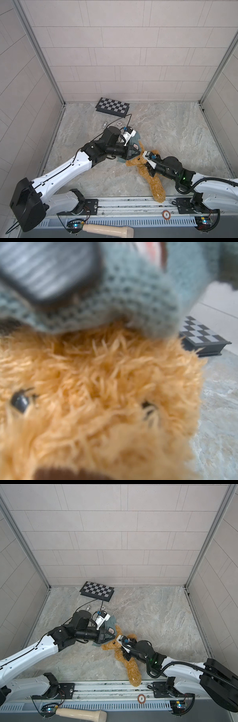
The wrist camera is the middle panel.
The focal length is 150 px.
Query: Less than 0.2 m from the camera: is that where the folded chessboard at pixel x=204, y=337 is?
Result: nope
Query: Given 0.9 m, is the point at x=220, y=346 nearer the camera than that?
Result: yep
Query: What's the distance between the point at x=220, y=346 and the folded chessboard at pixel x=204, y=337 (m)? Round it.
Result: A string stretched from the point at x=220, y=346 to the folded chessboard at pixel x=204, y=337 would measure 0.05 m.
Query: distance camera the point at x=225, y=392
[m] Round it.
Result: The camera depth at the point at x=225, y=392 is 0.39 m.
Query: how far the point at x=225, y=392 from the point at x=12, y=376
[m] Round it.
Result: Measured in 3D, the distance from the point at x=225, y=392 to the point at x=12, y=376 is 0.43 m.
